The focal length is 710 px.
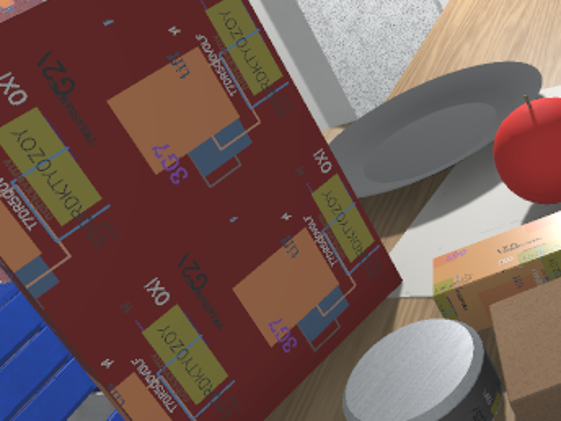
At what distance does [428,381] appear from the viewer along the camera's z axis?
14.71 inches

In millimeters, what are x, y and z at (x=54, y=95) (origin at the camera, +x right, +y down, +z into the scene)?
(-118, -62, 405)

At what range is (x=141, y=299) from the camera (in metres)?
0.44

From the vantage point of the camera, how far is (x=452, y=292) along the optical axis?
0.43m

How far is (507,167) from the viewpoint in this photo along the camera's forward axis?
0.49 meters

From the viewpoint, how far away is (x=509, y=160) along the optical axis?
1.600 ft

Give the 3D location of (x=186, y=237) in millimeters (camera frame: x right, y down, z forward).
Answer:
(-54, 15, 448)

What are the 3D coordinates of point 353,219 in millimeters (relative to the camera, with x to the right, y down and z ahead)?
(52, 6, 507)

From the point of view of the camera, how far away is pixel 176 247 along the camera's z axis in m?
0.45

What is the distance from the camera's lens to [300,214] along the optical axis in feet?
1.59

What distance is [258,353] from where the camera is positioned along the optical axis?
47.8cm

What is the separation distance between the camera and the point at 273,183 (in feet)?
1.55
